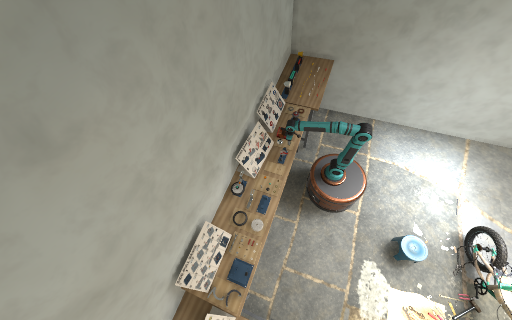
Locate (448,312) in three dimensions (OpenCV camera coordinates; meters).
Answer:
(1.814, 1.437, 1.981)

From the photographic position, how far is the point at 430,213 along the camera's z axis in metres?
2.416

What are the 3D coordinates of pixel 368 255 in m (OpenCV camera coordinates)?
(1.214, 1.031, 2.269)

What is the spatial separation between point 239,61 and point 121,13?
2.897 ft

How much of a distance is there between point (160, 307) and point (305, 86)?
237.7cm

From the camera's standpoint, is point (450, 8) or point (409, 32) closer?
point (450, 8)

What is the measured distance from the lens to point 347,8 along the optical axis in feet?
6.825

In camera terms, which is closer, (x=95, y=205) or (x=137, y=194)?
(x=95, y=205)

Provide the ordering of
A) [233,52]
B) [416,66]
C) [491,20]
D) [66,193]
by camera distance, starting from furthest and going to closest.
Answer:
[416,66]
[491,20]
[233,52]
[66,193]

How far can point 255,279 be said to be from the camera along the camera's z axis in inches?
88.84

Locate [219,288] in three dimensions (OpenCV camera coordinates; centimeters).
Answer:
(-26.1, 91.7, 150.0)

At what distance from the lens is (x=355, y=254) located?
89.95 inches

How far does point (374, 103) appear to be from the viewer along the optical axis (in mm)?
2888

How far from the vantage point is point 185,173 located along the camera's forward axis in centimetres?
118.2

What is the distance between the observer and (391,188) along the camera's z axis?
8.518 ft

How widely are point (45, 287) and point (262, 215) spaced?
129.7 cm

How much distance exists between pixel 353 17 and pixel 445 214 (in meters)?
2.389

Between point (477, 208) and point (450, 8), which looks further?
point (477, 208)

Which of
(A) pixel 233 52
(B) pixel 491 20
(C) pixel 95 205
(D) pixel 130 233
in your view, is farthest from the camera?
(B) pixel 491 20

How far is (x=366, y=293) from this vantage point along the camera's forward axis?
6.919 ft

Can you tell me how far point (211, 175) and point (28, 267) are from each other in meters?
0.997

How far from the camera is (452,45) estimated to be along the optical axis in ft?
6.636

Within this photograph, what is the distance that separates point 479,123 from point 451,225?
133.0 cm
